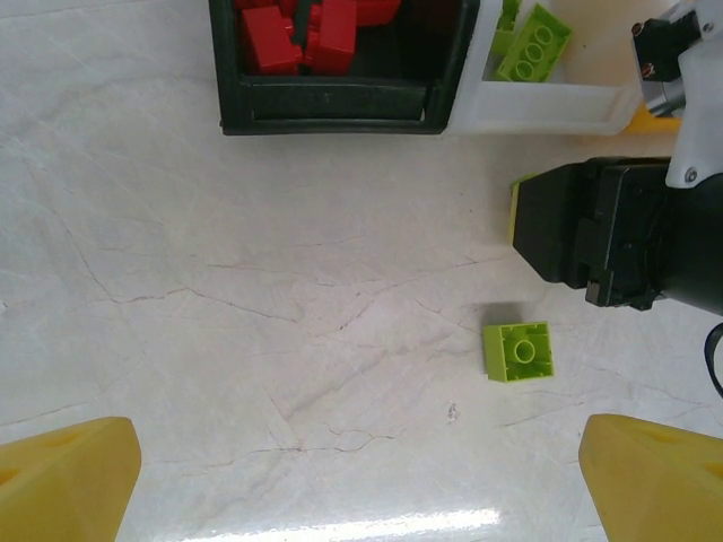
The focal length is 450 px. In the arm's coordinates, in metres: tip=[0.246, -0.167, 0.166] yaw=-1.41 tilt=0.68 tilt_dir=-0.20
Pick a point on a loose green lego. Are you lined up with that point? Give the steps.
Loose green lego: pixel (519, 349)
Spot straight below the gripper: (280, 386)
Offset right in the picture ~ 0.133 m
Offset up in the picture ~ 0.018 m
Picture right, in the arm's axes = (cos(yaw), sin(yaw)) = (cos(-1.41), sin(-1.41)) = (0.160, -0.987)
Picture up, in the arm's axes = (-sin(yaw), cos(yaw)) = (0.987, 0.160)
Move = offset right * picture right + offset up * picture up = 0.133 * (0.160, -0.987) + 0.018 * (0.987, 0.160) = (0.039, -0.128) m
Goal = tip + move = (0.246, -0.167) + (0.039, -0.128) = (0.285, -0.295) m
Length of the move = sqrt(0.039**2 + (-0.128)**2) = 0.134 m
Lined up (within 0.02 m)? 0.134 >= 0.02, so no
